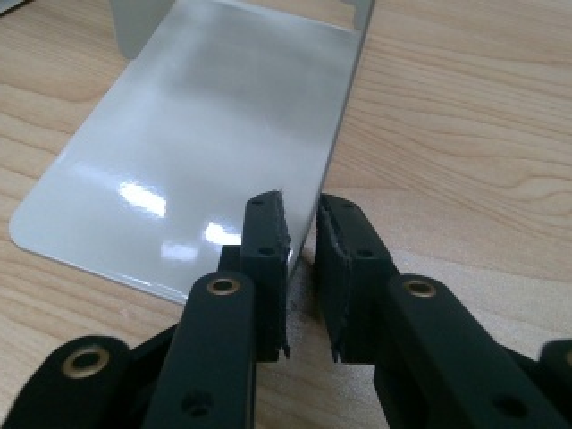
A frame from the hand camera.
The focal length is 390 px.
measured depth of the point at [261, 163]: 12.4 cm
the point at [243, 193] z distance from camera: 11.7 cm
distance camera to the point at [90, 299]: 10.4 cm
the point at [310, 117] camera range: 14.4 cm
